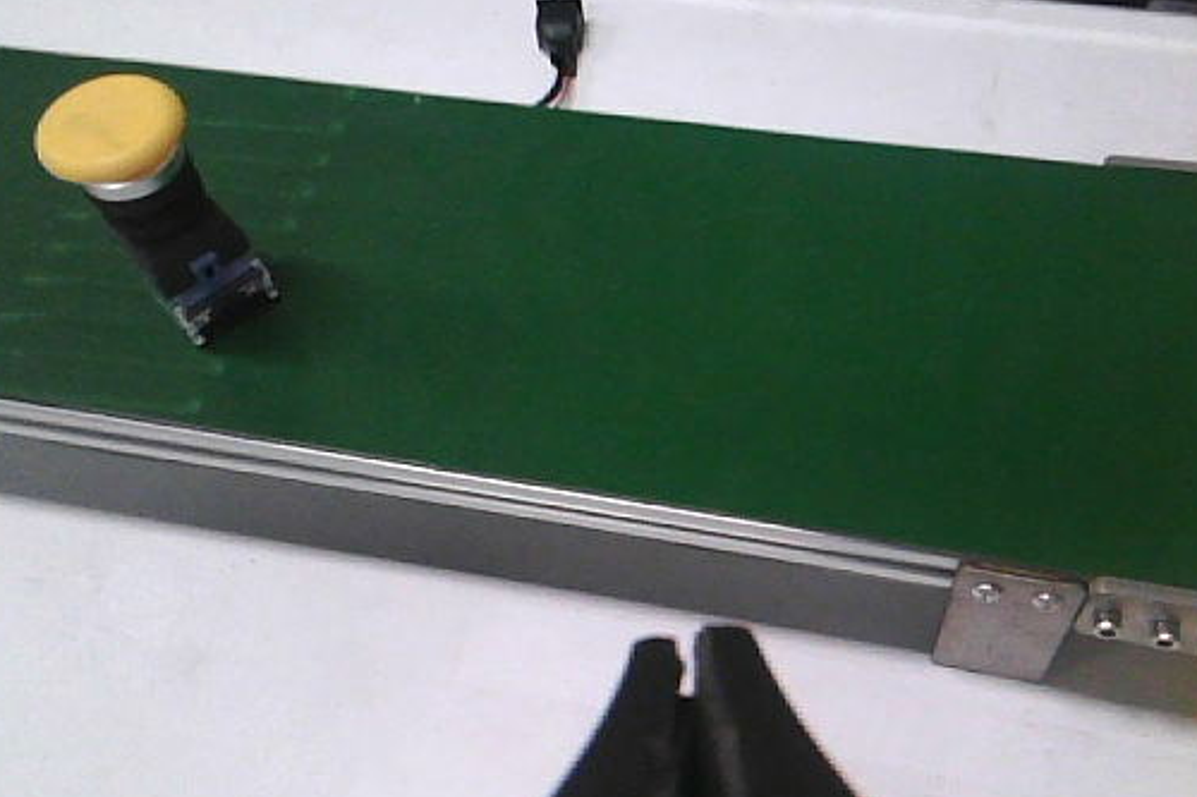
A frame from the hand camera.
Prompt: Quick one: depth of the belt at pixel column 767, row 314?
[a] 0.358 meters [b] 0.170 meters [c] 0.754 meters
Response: a

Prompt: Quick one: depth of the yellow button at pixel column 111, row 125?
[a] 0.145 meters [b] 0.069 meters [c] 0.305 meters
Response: c

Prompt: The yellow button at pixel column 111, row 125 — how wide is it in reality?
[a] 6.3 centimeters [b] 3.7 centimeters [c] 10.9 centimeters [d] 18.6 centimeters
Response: b

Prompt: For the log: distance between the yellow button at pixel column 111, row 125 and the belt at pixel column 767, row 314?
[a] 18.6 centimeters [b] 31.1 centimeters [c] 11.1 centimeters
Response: a

